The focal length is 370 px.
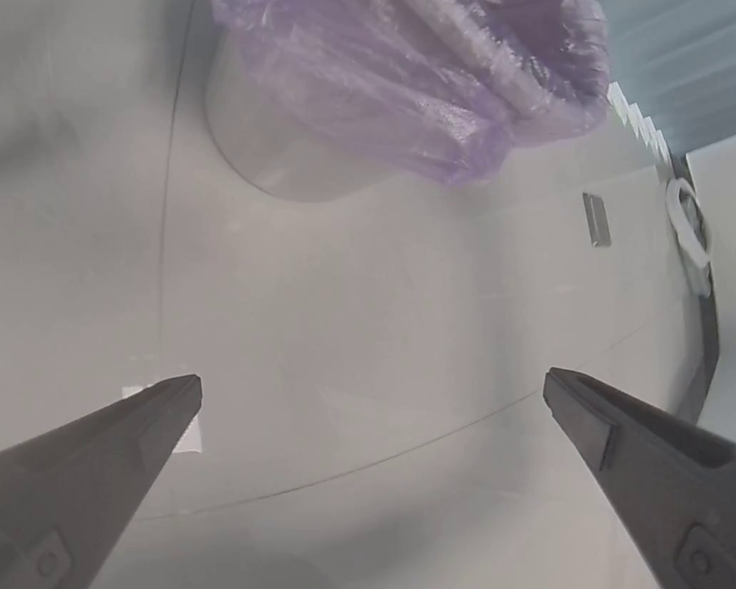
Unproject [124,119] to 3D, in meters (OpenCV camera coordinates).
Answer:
(-0.191, -0.125, 0.231)

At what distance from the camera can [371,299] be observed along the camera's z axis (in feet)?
1.228

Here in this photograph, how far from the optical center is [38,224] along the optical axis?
20.0cm

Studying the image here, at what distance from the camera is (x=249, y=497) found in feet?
0.974

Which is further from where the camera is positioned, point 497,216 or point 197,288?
point 497,216

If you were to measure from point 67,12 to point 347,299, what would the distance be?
362mm

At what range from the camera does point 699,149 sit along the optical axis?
1399 millimetres

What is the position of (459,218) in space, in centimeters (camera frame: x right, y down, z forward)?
(12.0, -9.6, 46.7)

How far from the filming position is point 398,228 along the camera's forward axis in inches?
15.89

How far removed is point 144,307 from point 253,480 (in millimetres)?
165

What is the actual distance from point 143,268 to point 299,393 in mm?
164

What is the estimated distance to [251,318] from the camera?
296 millimetres

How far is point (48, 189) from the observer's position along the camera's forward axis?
0.202 metres

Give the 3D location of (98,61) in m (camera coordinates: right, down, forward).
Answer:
(-0.220, -0.172, 0.214)

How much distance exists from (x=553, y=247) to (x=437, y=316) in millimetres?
313

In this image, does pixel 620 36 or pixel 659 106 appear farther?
pixel 659 106

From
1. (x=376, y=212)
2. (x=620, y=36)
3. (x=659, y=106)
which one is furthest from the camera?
(x=659, y=106)

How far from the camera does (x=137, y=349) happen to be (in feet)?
0.798

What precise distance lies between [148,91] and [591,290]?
791mm

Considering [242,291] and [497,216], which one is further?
[497,216]

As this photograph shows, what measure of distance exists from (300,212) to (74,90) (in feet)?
0.713

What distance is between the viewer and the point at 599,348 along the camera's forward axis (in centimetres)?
70.3

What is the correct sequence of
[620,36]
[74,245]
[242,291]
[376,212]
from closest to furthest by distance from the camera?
[74,245], [242,291], [376,212], [620,36]
